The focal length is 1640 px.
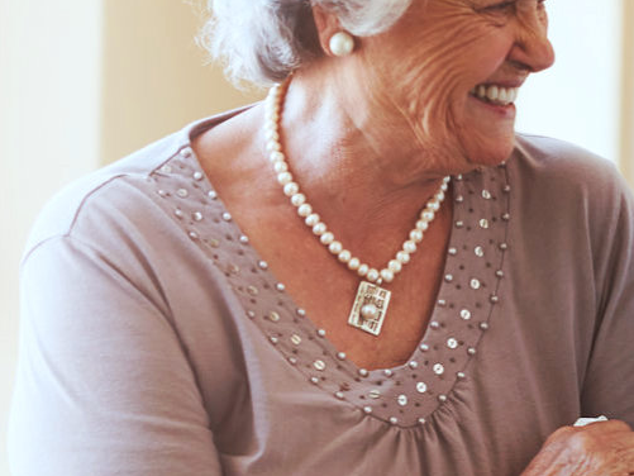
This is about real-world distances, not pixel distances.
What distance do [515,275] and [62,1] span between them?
3.92 feet

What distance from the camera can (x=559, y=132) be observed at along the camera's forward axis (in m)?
7.69

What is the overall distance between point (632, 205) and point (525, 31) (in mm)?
222

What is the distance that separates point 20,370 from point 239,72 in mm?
341

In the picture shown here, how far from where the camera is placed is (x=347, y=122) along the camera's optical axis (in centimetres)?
139

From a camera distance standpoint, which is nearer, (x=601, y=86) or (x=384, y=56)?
(x=384, y=56)

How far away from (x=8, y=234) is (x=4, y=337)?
161mm

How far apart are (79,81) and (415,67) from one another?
3.86 ft

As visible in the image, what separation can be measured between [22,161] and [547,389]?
1285 mm

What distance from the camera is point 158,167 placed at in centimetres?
137

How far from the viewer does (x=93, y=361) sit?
125cm

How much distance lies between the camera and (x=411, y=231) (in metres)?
1.42

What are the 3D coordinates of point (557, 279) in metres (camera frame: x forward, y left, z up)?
(1.42, -0.21, -0.04)

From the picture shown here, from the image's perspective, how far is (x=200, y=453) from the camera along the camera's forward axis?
1.25 metres

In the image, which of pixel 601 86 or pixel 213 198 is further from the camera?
pixel 601 86

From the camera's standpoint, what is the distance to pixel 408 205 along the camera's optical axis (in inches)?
56.1

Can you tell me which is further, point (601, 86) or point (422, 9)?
point (601, 86)

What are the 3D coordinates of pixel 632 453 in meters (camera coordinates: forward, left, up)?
(1.33, -0.26, -0.17)

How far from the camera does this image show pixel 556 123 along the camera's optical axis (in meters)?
7.73

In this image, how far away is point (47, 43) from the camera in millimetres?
2434

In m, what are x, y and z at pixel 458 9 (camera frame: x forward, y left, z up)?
(1.32, -0.12, 0.19)
